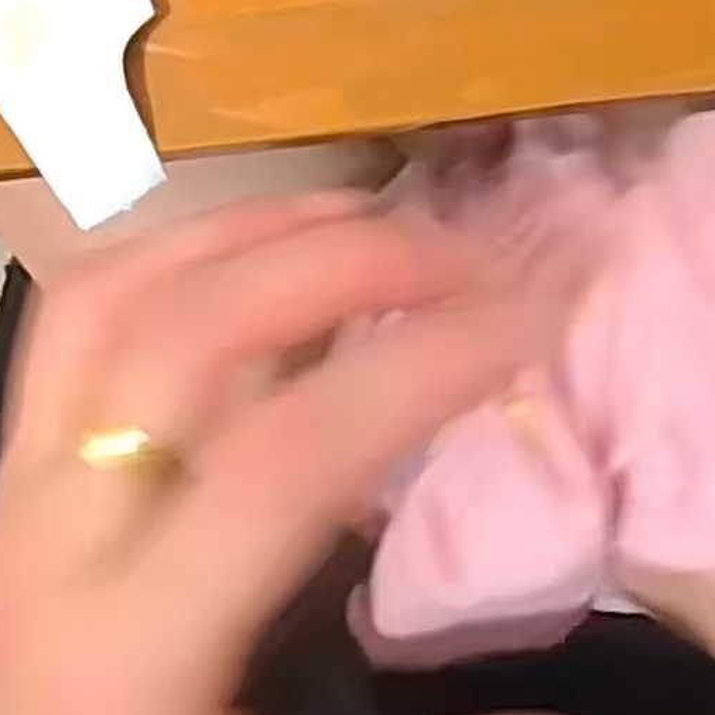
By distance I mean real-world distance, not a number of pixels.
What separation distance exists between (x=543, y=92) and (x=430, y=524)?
0.303 feet

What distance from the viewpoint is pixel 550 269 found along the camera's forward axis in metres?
0.22

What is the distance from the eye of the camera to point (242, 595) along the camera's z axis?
0.528 feet

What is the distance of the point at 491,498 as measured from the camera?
0.20m

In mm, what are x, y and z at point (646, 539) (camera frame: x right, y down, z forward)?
(51, 31, 212)

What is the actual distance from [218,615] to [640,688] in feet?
0.58

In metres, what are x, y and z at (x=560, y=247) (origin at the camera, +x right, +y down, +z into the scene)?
(0.038, -0.022, 0.217)

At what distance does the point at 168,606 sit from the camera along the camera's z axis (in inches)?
6.38

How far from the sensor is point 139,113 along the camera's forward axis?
0.22 metres

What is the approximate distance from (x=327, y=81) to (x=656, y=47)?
2.69 inches

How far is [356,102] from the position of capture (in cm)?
22.5

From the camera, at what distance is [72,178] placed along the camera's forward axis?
213 mm

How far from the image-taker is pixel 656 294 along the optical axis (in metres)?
0.21

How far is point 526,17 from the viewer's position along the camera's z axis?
227mm

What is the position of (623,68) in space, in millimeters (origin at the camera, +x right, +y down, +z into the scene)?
(55, -60, 231)
